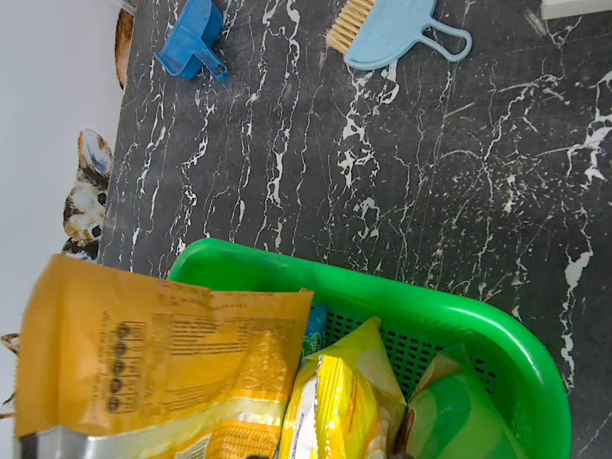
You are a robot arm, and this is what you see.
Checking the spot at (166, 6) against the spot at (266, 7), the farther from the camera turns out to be the spot at (166, 6).
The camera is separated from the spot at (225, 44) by 56.8 cm.
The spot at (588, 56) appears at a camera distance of 29.2 cm.
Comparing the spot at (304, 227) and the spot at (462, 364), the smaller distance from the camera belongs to the spot at (462, 364).
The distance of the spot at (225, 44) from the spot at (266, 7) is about 8.0 cm.
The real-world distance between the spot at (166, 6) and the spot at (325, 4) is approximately 35.0 cm.
